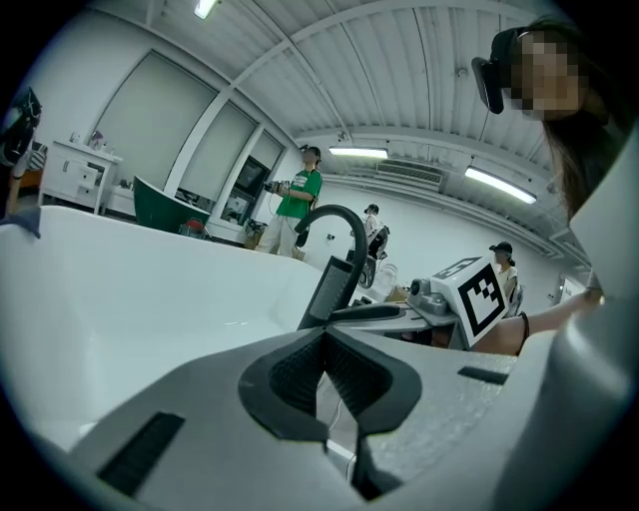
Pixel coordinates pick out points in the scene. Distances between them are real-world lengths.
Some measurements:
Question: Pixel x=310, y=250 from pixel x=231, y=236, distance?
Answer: approx. 2.01 meters

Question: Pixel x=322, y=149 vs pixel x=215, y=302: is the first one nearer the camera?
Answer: no

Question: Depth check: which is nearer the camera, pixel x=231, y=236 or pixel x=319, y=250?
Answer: pixel x=231, y=236

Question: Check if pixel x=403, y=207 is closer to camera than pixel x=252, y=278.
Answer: no

